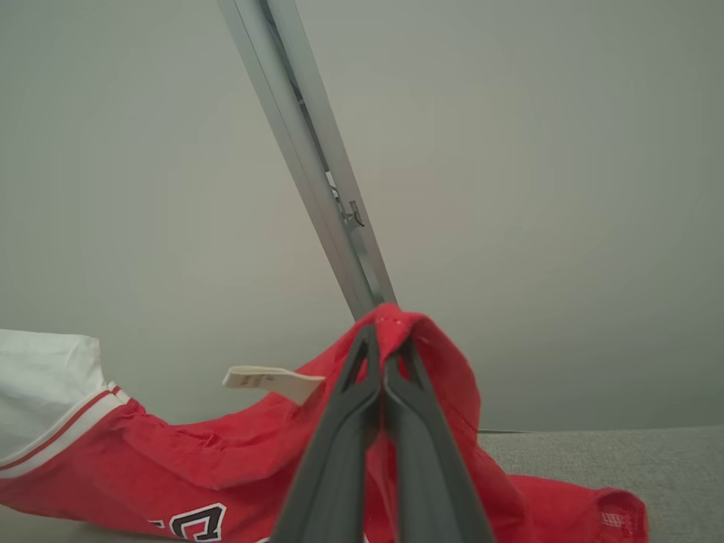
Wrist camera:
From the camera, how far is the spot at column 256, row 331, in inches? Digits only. 25.2
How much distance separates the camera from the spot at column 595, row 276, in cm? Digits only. 40.6
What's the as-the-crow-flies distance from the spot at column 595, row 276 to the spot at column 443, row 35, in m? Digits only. 0.295
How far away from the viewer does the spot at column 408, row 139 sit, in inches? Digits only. 16.4
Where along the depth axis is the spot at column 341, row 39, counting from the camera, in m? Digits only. 0.395
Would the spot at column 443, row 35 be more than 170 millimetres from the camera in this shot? Yes
